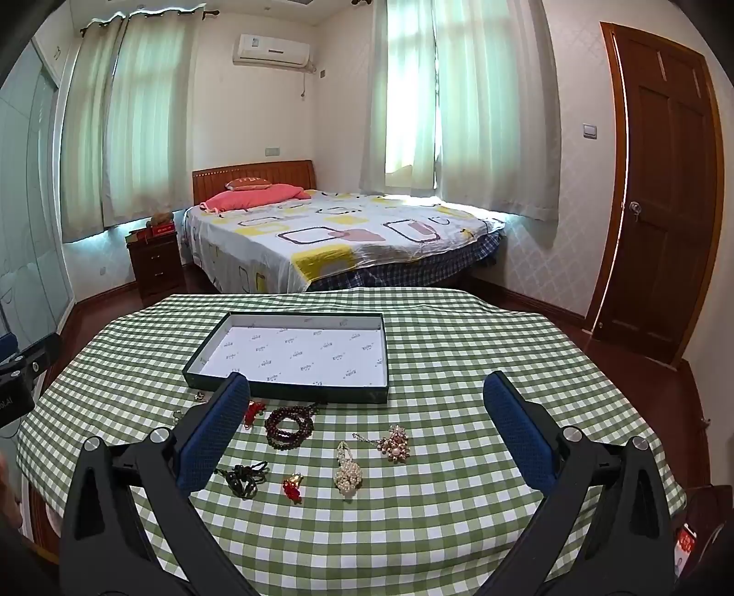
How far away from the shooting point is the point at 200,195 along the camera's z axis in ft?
7.109

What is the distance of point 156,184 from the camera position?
1.827 metres

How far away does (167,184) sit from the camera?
1.903 m

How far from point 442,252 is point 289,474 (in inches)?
45.50

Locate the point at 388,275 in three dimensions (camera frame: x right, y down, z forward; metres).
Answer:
(0.080, -0.076, 1.053)

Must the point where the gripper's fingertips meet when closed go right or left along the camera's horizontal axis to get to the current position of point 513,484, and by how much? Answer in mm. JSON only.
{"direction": "right", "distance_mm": 172}

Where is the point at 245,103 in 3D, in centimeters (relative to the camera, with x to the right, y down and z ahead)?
(-123.1, -196.0, 219.2)

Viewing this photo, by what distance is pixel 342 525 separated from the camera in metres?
0.218

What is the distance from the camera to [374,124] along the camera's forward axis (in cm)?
205.2

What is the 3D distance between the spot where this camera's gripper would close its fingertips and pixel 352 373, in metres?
0.332

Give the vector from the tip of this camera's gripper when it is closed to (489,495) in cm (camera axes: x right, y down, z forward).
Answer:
(13.8, 18.9, 10.9)

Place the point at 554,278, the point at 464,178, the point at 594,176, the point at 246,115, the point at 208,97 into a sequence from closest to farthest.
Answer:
the point at 594,176 < the point at 554,278 < the point at 464,178 < the point at 208,97 < the point at 246,115

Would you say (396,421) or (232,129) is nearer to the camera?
(396,421)

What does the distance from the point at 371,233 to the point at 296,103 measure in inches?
99.06

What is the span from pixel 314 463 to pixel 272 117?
3.151 metres

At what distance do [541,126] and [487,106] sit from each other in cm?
37.2

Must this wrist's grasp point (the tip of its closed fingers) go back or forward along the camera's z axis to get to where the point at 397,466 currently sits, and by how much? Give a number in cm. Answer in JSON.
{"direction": "forward", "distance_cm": 16.1}

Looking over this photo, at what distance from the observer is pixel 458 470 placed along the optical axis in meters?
0.278

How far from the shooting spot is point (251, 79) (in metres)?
2.102

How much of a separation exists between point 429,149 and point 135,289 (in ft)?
9.095

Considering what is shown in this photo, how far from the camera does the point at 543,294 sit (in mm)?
1601

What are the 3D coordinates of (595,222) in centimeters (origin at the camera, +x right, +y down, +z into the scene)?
(133.4, -43.1, 120.5)

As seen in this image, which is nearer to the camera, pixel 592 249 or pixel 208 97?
pixel 592 249

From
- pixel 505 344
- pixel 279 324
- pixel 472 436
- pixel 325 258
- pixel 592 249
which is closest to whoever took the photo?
pixel 472 436

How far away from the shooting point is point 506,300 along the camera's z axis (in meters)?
1.773

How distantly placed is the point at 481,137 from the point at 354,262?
129.7 centimetres

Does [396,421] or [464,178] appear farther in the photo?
[464,178]
